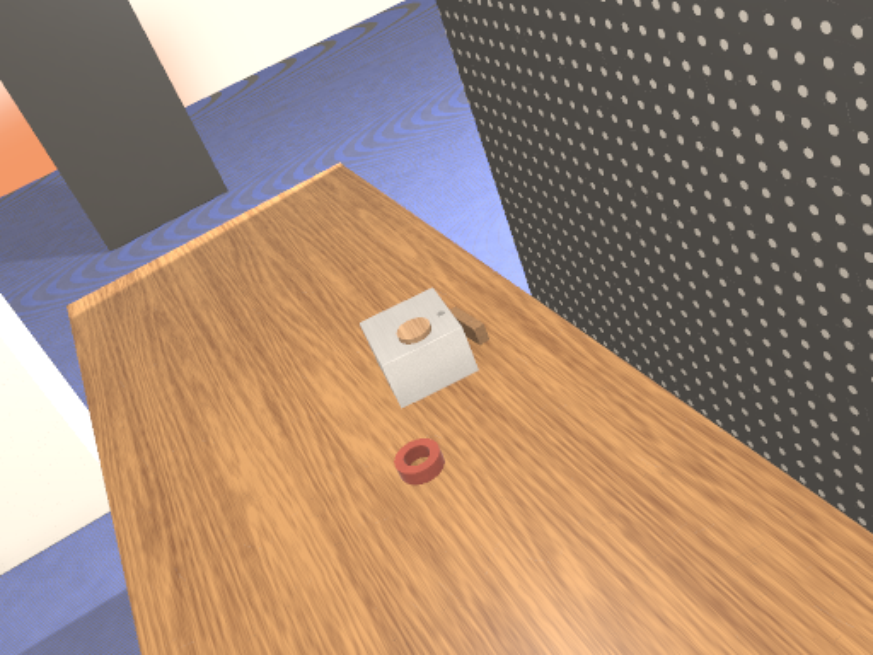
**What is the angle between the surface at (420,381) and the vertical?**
0°

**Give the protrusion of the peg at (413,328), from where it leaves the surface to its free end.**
8 mm

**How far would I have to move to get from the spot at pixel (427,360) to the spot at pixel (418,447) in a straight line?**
122 mm

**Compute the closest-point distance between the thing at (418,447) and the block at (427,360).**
91 mm

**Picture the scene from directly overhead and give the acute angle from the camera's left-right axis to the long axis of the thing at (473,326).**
57°

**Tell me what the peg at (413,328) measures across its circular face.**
44 mm

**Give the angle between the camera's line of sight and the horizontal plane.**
33°

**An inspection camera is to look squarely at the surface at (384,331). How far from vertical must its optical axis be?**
0°

